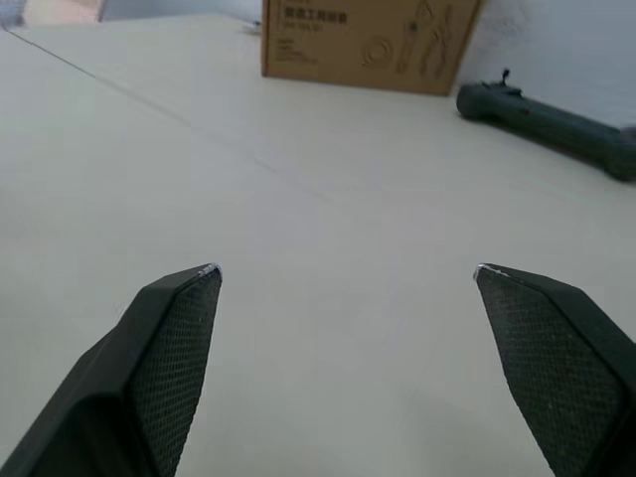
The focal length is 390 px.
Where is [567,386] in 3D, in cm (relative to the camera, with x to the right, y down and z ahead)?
(4.3, 2.6, 6.5)

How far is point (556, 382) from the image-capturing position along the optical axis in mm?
68

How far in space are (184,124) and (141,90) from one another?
0.116 metres

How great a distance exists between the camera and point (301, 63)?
530 millimetres

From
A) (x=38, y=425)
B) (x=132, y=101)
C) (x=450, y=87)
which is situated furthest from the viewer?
(x=450, y=87)

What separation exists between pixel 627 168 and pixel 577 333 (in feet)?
1.486

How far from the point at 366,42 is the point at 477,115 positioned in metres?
0.177

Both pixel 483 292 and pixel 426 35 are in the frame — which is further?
pixel 426 35

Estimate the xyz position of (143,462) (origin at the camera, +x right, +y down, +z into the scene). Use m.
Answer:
(-0.027, 0.036, 0.061)

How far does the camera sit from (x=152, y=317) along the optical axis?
6.6cm

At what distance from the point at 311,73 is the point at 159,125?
246 millimetres

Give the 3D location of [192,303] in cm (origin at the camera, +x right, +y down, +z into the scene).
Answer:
(-2.5, 1.4, 7.9)

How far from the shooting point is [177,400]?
70 mm

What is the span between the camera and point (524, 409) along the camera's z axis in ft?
0.256

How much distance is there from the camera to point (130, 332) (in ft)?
0.208

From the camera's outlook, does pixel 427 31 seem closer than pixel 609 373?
No

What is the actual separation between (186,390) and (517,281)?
0.072m

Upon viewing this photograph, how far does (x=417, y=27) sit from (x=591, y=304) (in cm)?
53.5

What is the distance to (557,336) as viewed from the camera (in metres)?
0.068

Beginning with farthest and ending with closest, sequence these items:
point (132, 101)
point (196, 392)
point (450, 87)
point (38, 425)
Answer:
point (450, 87), point (132, 101), point (196, 392), point (38, 425)

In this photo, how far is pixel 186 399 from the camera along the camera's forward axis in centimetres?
7.5

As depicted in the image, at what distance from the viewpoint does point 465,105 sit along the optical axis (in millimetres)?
502

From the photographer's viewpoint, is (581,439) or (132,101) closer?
(581,439)
